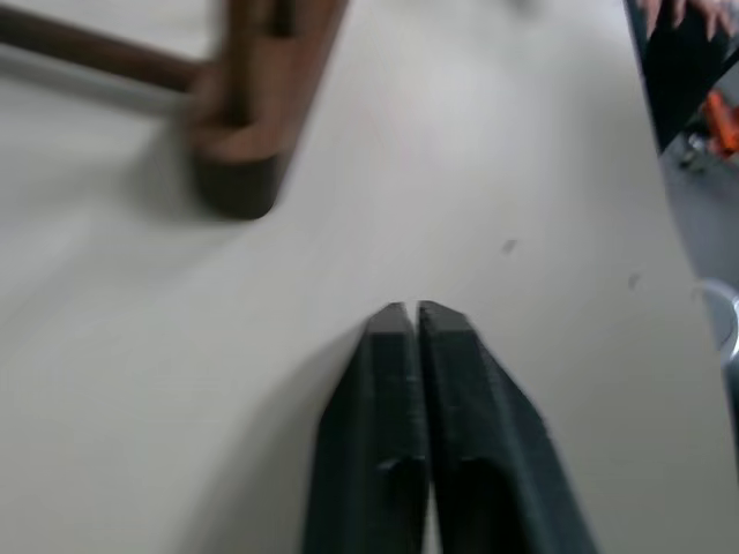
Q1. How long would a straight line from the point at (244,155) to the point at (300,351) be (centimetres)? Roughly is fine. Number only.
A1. 4

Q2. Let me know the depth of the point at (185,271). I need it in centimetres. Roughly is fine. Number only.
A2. 10

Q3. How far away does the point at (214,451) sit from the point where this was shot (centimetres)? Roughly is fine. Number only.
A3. 8

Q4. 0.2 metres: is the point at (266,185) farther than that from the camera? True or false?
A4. False.

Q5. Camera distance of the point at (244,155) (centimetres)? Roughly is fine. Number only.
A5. 10

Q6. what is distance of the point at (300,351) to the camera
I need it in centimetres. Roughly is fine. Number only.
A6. 10

